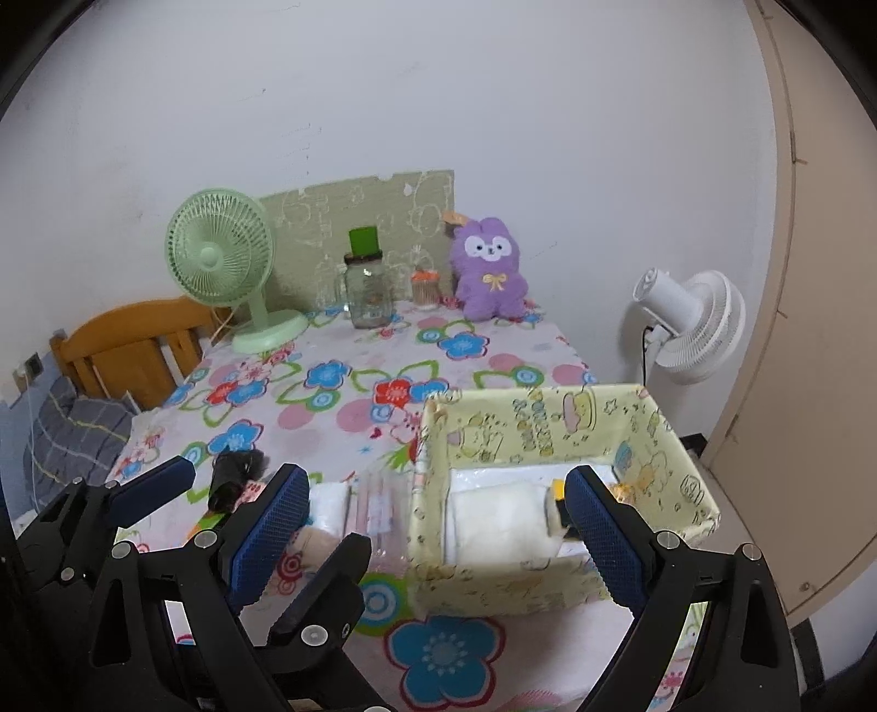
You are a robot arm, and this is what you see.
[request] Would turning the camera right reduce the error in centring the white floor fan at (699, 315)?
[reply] Yes.
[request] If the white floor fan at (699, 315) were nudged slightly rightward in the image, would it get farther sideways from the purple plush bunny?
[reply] Yes.
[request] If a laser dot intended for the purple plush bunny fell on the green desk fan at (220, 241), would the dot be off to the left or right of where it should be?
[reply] Left.
